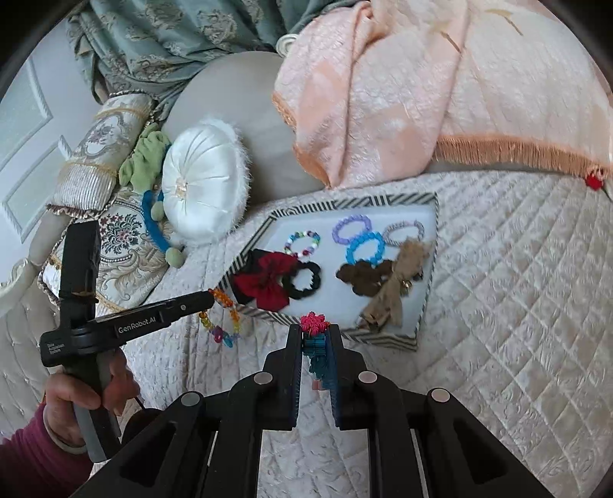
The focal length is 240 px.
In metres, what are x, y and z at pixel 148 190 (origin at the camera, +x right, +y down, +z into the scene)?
(-0.601, -0.305, 0.703)

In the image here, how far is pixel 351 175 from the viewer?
0.478 meters

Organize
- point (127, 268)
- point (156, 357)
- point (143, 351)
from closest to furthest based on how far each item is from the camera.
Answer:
point (156, 357) → point (143, 351) → point (127, 268)

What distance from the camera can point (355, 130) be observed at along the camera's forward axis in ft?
1.355

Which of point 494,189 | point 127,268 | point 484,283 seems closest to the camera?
point 484,283

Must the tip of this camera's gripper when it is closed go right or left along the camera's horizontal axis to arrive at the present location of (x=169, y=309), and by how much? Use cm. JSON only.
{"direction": "left", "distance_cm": 11.3}

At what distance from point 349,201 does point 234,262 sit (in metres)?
0.230

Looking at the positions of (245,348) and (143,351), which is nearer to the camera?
(245,348)

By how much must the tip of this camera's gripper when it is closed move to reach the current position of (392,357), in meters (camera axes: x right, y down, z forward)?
(0.082, 0.048, 0.084)

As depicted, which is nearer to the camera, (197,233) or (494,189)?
(494,189)

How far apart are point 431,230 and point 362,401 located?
291 mm

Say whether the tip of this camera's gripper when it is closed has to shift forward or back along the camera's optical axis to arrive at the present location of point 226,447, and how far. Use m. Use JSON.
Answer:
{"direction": "back", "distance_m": 0.084}

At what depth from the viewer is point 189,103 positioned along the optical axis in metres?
0.574

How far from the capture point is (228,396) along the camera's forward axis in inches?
2.68

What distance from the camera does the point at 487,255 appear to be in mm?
229

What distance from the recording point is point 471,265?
23.5cm

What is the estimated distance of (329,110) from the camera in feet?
1.263

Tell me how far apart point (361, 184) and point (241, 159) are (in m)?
0.307

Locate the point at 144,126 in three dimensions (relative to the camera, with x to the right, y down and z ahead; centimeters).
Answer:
(-70.1, -62.4, 68.3)

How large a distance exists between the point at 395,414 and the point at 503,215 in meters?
0.342

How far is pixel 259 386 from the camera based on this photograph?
7.3 centimetres

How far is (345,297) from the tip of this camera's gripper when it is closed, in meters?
0.170

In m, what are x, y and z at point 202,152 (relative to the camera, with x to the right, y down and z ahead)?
(-0.276, -0.313, 0.517)

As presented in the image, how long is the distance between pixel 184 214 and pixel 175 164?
161 mm

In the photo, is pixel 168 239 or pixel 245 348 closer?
pixel 245 348

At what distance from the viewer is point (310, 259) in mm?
373

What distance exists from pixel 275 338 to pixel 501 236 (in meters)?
0.334
